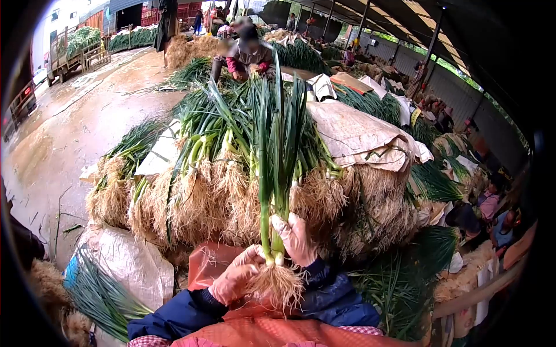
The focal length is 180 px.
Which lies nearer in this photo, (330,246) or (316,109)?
(330,246)

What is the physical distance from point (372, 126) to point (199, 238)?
2.496ft

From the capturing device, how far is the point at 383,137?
497 mm

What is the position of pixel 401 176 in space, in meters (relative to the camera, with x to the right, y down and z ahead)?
(0.448, 0.046, 0.507)

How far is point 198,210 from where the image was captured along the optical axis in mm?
436

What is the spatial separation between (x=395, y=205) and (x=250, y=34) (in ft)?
5.959

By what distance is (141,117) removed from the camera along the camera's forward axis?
1309 mm

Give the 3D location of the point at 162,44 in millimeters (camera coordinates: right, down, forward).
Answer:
(-1777, -1908, 1946)

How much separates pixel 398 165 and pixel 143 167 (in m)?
0.917

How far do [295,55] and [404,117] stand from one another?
2.599 meters

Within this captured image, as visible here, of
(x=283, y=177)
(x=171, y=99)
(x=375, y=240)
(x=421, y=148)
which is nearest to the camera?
(x=283, y=177)

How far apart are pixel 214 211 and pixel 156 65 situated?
3.257 m

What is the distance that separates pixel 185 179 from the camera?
0.427 metres

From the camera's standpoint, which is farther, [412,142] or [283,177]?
[412,142]

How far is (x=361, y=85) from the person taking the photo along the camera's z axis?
5.215 feet

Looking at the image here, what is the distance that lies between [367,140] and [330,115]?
0.215 meters

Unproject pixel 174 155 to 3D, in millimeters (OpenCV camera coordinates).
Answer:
(-339, -29, 544)

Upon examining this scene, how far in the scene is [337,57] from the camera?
5738 mm

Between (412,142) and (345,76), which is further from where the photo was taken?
(345,76)

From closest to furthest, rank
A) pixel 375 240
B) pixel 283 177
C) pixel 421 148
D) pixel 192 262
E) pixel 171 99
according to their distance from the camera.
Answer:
pixel 283 177
pixel 192 262
pixel 375 240
pixel 421 148
pixel 171 99

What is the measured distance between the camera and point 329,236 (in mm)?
547

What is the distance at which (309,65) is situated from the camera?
338.8 centimetres

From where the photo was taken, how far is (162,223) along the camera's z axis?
0.459 metres
